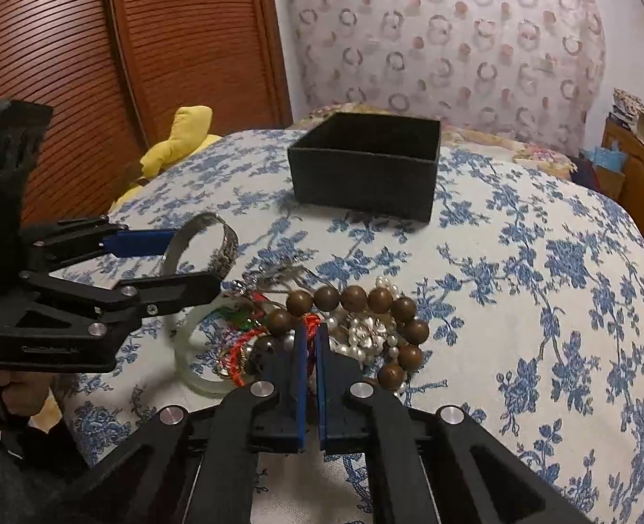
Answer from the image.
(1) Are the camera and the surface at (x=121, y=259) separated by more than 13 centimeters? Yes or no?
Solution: Yes
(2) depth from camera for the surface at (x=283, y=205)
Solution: 27.6 centimeters
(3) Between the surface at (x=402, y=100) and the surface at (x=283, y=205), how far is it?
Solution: 199.5 centimeters
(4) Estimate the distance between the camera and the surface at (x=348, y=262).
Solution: 21.0 centimeters
